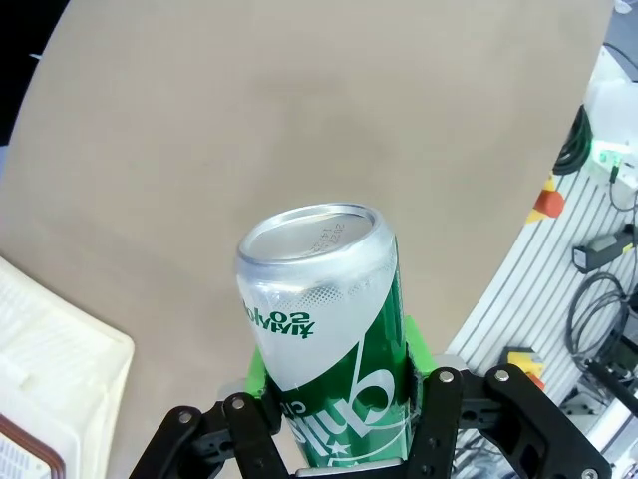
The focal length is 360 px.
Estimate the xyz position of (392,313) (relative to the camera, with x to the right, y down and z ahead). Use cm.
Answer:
(2.2, 2.1, 10.6)

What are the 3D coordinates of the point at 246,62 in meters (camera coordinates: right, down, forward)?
(-0.070, -0.174, 0.311)

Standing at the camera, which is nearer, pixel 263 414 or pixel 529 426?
pixel 529 426

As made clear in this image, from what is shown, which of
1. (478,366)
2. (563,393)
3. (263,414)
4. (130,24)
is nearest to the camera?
(263,414)

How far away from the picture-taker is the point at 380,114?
33.3 centimetres

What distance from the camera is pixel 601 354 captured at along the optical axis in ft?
2.03

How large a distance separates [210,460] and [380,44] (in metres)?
0.35

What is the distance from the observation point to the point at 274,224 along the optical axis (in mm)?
118

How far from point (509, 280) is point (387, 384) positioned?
531mm

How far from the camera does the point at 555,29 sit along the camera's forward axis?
1.034ft

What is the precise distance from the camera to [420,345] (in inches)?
4.91

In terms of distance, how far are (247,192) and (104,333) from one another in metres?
0.24

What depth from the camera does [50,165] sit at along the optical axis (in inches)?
12.47

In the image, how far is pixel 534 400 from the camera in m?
0.08

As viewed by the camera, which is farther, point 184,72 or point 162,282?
point 162,282

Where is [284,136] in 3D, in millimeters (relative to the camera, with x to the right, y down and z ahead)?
(-34, -104, 333)

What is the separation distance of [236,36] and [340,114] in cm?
12.8

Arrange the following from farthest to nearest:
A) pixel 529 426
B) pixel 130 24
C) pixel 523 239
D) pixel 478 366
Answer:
pixel 478 366 > pixel 523 239 > pixel 130 24 > pixel 529 426

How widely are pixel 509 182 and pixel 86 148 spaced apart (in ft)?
1.52

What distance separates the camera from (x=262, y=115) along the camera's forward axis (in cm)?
32.6

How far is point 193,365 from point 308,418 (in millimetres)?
325

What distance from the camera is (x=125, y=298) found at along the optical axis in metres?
0.36

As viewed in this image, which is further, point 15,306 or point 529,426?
point 15,306
